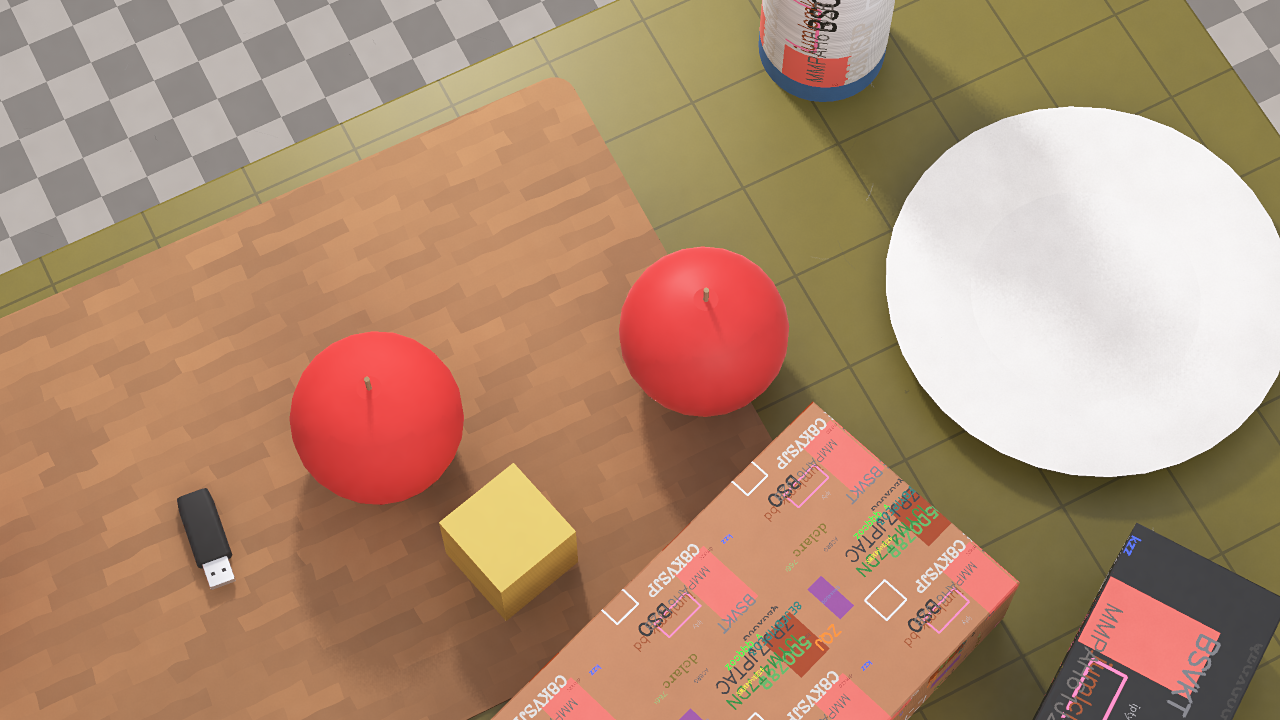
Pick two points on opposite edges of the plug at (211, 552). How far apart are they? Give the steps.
Actual size ≈ 4.7 cm
Edges: (191, 492), (223, 585)
Size in the image = √((223 - 191)² + (585 - 492)²) = 98 px
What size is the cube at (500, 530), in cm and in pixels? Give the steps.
Actual size ≈ 5.6 cm
Edges: (472, 496), (547, 586)
Size in the image = √((547 - 472)² + (586 - 496)²) = 117 px
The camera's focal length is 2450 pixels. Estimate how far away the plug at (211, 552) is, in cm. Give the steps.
Distance from the camera = focal length · actual size / size in the image = 2450 · 4.7 / 98 = 117.5 cm
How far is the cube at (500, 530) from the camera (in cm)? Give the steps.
Distance from the camera = focal length · actual size / size in the image = 2450 · 5.6 / 117 = 117.3 cm
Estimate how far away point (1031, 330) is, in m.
1.185
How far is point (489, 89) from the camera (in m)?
1.241
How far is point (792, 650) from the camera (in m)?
1.069
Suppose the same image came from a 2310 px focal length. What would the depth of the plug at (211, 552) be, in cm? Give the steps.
Distance from the camera = focal length · actual size / size in the image = 2310 · 4.7 / 98 = 110.8 cm
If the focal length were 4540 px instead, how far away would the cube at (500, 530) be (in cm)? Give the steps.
Distance from the camera = focal length · actual size / size in the image = 4540 · 5.6 / 117 = 217.3 cm
